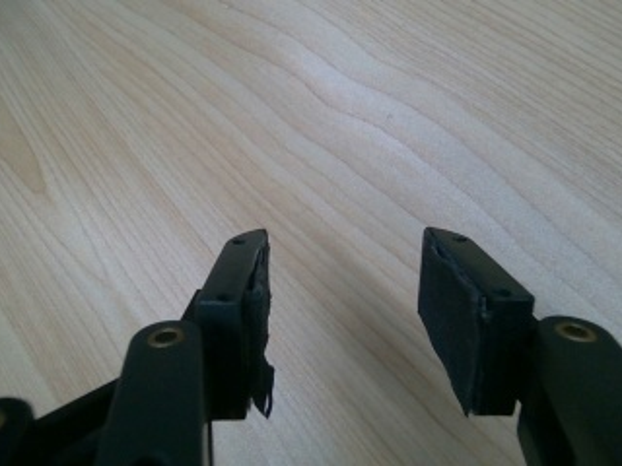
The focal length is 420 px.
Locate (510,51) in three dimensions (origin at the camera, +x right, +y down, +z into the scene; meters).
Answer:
(0.075, -0.068, 0.157)

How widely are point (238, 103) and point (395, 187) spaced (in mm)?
72

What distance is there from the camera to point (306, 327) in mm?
141

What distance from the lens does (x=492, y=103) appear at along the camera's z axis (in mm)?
152

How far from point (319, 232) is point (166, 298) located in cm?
6.0

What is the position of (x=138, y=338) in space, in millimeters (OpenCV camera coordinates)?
(-27, 17, 67)

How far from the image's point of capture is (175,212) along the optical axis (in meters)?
0.16

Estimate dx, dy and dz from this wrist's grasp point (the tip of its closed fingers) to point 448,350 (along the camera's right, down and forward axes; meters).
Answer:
(0.018, 0.017, -0.029)

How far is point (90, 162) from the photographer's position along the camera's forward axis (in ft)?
0.57

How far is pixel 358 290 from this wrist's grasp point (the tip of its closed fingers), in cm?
3.2

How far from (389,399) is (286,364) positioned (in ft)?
0.11

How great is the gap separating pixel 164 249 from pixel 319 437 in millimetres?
85

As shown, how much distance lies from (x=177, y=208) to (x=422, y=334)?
9.9 cm

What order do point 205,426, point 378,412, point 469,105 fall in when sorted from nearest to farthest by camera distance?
1. point 205,426
2. point 378,412
3. point 469,105

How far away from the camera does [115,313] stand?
0.501ft

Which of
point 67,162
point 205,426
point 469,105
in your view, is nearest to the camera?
point 205,426

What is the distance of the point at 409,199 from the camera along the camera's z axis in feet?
0.48

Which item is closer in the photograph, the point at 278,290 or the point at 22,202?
the point at 278,290

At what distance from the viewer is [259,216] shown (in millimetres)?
154

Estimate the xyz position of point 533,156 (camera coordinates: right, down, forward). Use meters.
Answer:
(0.076, -0.026, 0.144)

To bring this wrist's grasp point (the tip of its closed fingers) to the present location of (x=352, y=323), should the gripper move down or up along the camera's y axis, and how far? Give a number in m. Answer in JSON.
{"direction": "down", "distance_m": 0.023}

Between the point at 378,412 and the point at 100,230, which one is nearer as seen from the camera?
the point at 378,412

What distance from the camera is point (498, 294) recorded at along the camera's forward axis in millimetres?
71

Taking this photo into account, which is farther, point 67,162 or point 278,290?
point 67,162

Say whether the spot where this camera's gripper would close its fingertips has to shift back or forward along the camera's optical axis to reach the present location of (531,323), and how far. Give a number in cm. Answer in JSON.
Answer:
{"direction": "back", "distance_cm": 4.2}

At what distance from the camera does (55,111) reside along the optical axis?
0.606ft

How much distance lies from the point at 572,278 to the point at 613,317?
0.61 inches
